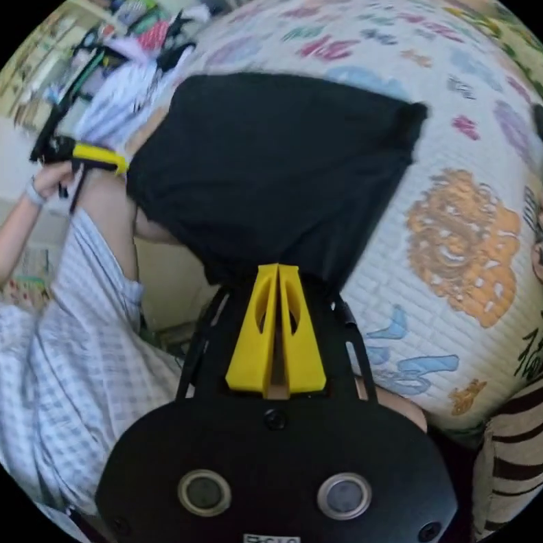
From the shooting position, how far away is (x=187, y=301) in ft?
2.828

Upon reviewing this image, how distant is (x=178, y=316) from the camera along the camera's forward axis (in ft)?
2.892

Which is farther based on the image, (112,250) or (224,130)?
(112,250)

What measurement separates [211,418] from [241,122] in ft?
1.079

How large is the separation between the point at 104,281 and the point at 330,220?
0.374m

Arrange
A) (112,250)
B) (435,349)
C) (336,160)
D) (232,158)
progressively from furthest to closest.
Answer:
(112,250)
(232,158)
(336,160)
(435,349)

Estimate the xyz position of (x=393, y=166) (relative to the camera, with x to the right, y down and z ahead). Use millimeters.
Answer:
(133, -116, 168)

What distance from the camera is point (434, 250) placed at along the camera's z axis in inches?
6.03

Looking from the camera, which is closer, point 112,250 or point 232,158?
point 232,158

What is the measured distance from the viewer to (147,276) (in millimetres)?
989

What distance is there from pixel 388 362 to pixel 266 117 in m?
0.342

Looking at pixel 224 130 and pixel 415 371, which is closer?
pixel 415 371

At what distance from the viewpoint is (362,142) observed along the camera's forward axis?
0.179 meters

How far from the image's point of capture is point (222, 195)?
9.64 inches

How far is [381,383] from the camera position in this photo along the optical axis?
17.2cm

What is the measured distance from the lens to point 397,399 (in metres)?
0.162

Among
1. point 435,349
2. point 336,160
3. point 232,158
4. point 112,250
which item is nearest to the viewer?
point 435,349

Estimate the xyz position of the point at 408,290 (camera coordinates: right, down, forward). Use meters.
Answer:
(0.135, 0.019, 0.161)

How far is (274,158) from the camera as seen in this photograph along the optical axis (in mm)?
218

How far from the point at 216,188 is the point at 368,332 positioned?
0.851ft

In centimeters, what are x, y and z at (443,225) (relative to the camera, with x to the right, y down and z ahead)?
(17.9, -4.8, 14.9)

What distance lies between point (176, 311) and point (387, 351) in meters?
0.945

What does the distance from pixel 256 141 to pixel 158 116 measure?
0.346m
